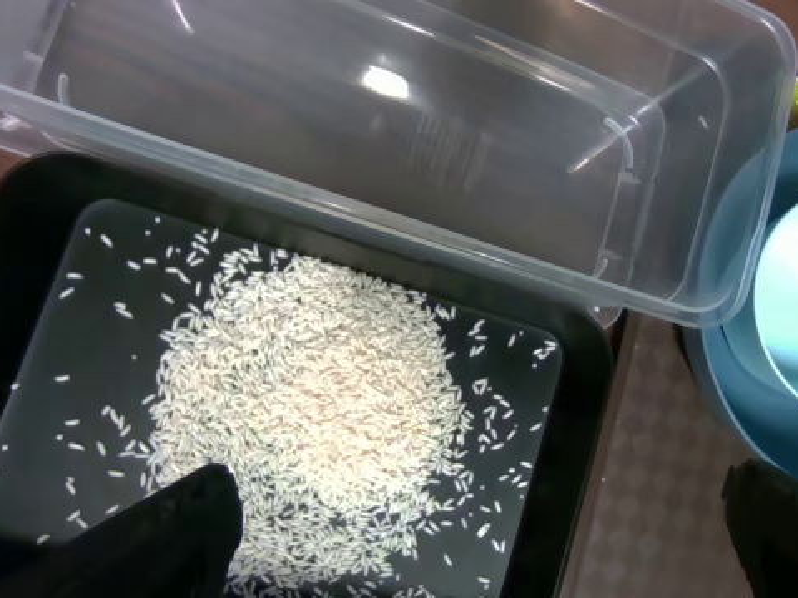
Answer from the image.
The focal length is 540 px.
Distance from the claw tips to the black tray at (52, 188) is estimated at 9.7 inches.
